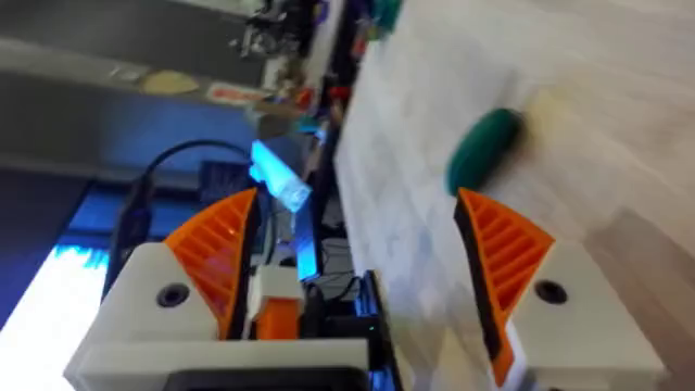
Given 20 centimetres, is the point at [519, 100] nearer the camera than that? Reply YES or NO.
NO.
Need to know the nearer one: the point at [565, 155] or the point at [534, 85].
Going with the point at [565, 155].
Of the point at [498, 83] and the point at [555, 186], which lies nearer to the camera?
The point at [555, 186] sits closer.
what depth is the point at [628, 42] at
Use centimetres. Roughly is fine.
Looks like 22 centimetres.
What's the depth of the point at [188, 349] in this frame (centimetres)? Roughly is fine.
That's 9 centimetres.
